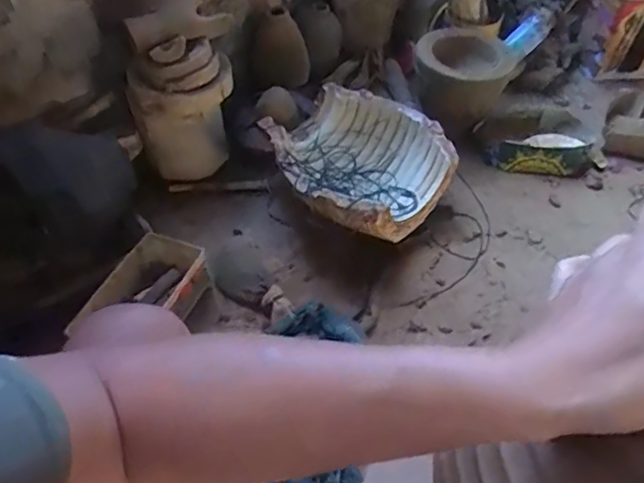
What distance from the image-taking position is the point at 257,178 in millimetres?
1227

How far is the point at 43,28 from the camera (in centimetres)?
101.5

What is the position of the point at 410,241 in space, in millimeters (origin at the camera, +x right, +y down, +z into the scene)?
(175, -1, 1103)

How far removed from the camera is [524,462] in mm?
352

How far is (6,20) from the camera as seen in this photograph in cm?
97.0

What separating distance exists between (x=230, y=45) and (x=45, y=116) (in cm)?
50.1

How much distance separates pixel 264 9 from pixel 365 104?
1.358 feet

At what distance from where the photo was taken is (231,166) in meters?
1.238

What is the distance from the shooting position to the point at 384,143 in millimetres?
1193

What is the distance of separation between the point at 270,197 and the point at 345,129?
21.7 cm

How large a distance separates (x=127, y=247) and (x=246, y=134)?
0.397 m

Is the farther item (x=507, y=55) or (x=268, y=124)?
(x=507, y=55)

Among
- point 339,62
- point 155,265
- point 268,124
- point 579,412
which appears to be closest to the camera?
point 579,412

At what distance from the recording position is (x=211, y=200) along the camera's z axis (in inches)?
47.36

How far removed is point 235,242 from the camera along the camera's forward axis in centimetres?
112.4

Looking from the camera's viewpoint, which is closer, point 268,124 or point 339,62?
point 268,124

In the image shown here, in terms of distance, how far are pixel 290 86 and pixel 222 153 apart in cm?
26.5

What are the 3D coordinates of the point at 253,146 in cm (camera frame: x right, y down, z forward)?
(-15.3, -21.4, 126.0)

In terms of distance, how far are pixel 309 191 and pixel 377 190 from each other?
224mm

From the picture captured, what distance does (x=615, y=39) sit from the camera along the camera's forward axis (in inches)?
54.13

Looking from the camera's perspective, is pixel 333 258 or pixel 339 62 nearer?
pixel 333 258

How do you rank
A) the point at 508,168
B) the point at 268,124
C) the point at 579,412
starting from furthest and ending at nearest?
1. the point at 508,168
2. the point at 268,124
3. the point at 579,412

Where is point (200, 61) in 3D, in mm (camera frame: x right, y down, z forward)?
(-227, -335, 1044)
